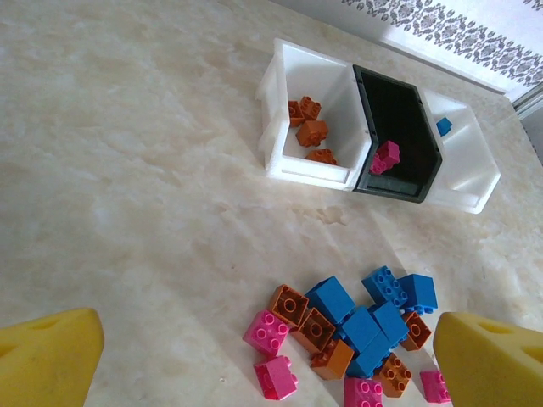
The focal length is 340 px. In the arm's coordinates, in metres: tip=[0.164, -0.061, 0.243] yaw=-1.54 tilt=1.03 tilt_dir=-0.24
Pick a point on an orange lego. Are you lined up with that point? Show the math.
Orange lego: pixel (328, 364)
Where the gripper would land if lowered vertically: (155, 370)
Gap right in the image ≈ 0.152 m
Gap up in the image ≈ 0.009 m
Image right, in the arm's axes = (cos(yaw), sin(yaw)) = (cos(-1.54), sin(-1.54)) = (0.031, -1.000)
Image up, in the arm's axes = (-sin(yaw), cos(yaw)) = (1.000, 0.031)
Move = gap right × image right + gap up × image up = 0.152 × (0.031, -1.000) + 0.009 × (1.000, 0.031) = (0.014, -0.152) m
Target = tip + move = (0.164, -0.061) + (0.014, -0.152) = (0.178, -0.213) m
Length of the move = √(0.014² + (-0.152)²) = 0.153 m
Lined up (within 0.02 m)? 0.153 ≥ 0.02, so no
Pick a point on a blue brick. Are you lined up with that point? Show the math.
Blue brick: pixel (382, 284)
Where the gripper would land if lowered vertically: (155, 370)
Gap right in the image ≈ 0.240 m
Gap up in the image ≈ 0.099 m
Image right, in the arm's axes = (cos(yaw), sin(yaw)) = (cos(-1.54), sin(-1.54)) = (0.031, -1.000)
Image up, in the arm's axes = (-sin(yaw), cos(yaw)) = (1.000, 0.031)
Move = gap right × image right + gap up × image up = 0.240 × (0.031, -1.000) + 0.099 × (1.000, 0.031) = (0.106, -0.237) m
Target = tip + move = (0.164, -0.061) + (0.106, -0.237) = (0.270, -0.298) m
Length of the move = √(0.106² + (-0.237)²) = 0.260 m
Lined up (within 0.02 m)? 0.260 ≥ 0.02, so no
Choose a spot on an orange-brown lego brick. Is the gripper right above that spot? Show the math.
Orange-brown lego brick: pixel (314, 334)
Where the gripper would land if lowered vertically: (155, 370)
Gap right in the image ≈ 0.148 m
Gap up in the image ≈ 0.037 m
Image right, in the arm's axes = (cos(yaw), sin(yaw)) = (cos(-1.54), sin(-1.54)) = (0.031, -1.000)
Image up, in the arm's axes = (-sin(yaw), cos(yaw)) = (1.000, 0.031)
Move = gap right × image right + gap up × image up = 0.148 × (0.031, -1.000) + 0.037 × (1.000, 0.031) = (0.042, -0.147) m
Target = tip + move = (0.164, -0.061) + (0.042, -0.147) = (0.206, -0.208) m
Length of the move = √(0.042² + (-0.147)²) = 0.153 m
Lined up (within 0.02 m)? 0.153 ≥ 0.02, so no
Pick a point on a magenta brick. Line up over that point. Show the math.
Magenta brick: pixel (266, 332)
Where the gripper would land if lowered vertically: (155, 370)
Gap right in the image ≈ 0.093 m
Gap up in the image ≈ 0.034 m
Image right, in the arm's axes = (cos(yaw), sin(yaw)) = (cos(-1.54), sin(-1.54)) = (0.031, -1.000)
Image up, in the arm's axes = (-sin(yaw), cos(yaw)) = (1.000, 0.031)
Move = gap right × image right + gap up × image up = 0.093 × (0.031, -1.000) + 0.034 × (1.000, 0.031) = (0.037, -0.092) m
Target = tip + move = (0.164, -0.061) + (0.037, -0.092) = (0.201, -0.153) m
Length of the move = √(0.037² + (-0.092)²) = 0.099 m
Lined up before the move (within 0.02 m)? 0.099 ≥ 0.02, so no
